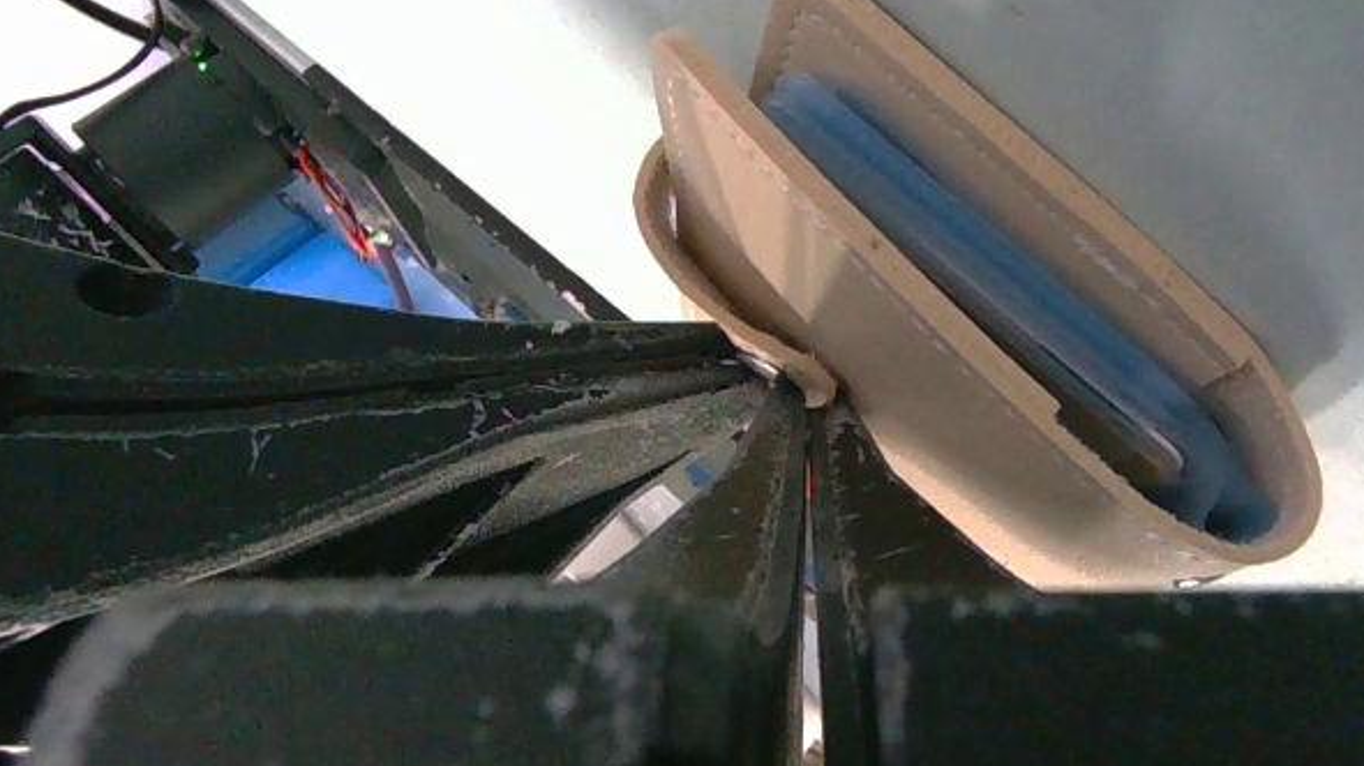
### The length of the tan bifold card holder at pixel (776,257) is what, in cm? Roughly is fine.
That's around 8 cm.

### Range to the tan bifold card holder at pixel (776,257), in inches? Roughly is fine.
About 5 in from the camera.

